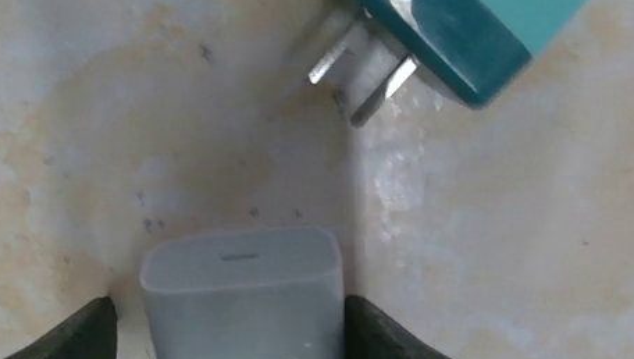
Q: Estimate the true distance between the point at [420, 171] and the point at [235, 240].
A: approximately 0.045 metres
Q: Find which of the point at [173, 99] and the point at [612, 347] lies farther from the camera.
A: the point at [612, 347]
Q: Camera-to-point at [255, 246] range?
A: approximately 0.133 metres
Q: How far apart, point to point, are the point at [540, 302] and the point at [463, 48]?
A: approximately 0.081 metres
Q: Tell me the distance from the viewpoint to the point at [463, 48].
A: approximately 0.107 metres
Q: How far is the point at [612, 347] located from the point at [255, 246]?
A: approximately 0.102 metres
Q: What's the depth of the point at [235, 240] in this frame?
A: approximately 0.137 metres
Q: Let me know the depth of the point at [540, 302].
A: approximately 0.159 metres
